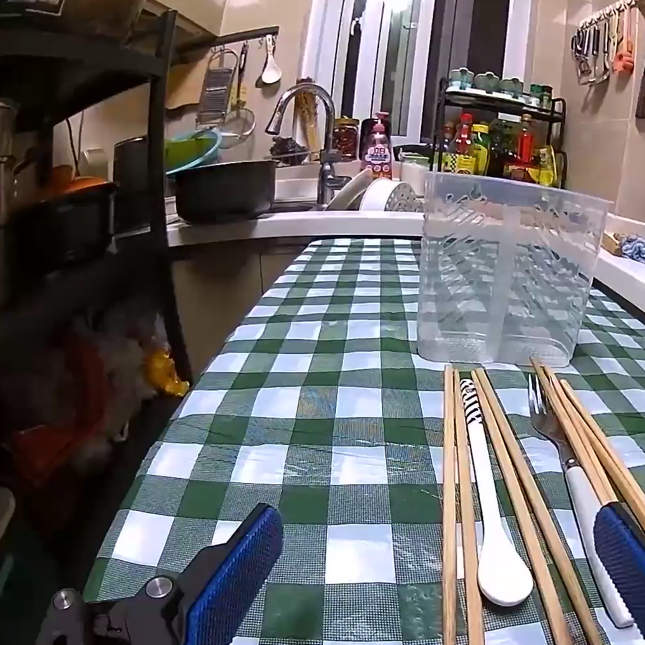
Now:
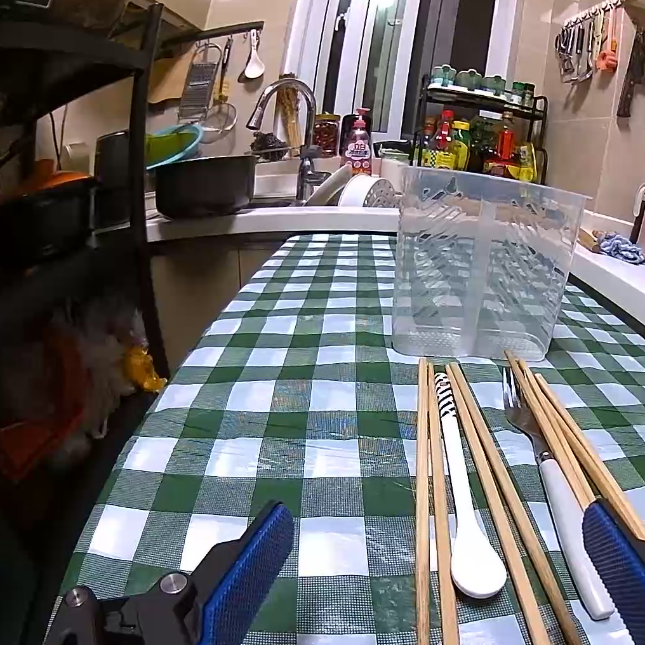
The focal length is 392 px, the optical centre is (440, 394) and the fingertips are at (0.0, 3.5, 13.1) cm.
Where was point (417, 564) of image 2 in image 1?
[444, 571]
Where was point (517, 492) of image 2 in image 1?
[543, 500]
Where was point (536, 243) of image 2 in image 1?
[559, 247]
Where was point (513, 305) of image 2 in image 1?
[537, 310]
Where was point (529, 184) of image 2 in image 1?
[551, 188]
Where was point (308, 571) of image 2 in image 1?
[336, 579]
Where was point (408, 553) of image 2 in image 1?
[435, 561]
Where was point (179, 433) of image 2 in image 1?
[204, 439]
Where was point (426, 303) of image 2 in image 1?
[451, 309]
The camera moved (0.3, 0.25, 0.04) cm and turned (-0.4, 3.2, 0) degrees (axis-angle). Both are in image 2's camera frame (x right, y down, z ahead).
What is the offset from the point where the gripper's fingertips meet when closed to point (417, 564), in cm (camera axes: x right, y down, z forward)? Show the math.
In image 1: (444, 571)
Lens distortion: too large to triangulate
Depth: about 15.8 cm
Right of the camera: about -1.0 cm
Down from the camera: about 7.3 cm
Offset = (right, down, depth) - fingertips = (-1.0, 7.3, 15.8) - (0.0, 3.5, 13.1) = (-1.0, 3.8, 2.7) cm
Would the fingertips close on that exact spot? no
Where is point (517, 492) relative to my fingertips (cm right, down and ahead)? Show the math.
In image 1: (543, 500)
Lens distortion: small
Without the rotation = (543, 500) rotated by (0.4, -3.2, 0) degrees = (520, 496)
Shift in y = 496 - 492 = 4 px, too small to triangulate
Depth: about 20.4 cm
Right of the camera: about 4.1 cm
Down from the camera: about 5.3 cm
Offset = (right, down, depth) - fingertips = (4.1, 5.3, 20.4) - (0.0, 3.5, 13.1) = (4.1, 1.8, 7.3) cm
Would the fingertips close on that exact spot? no
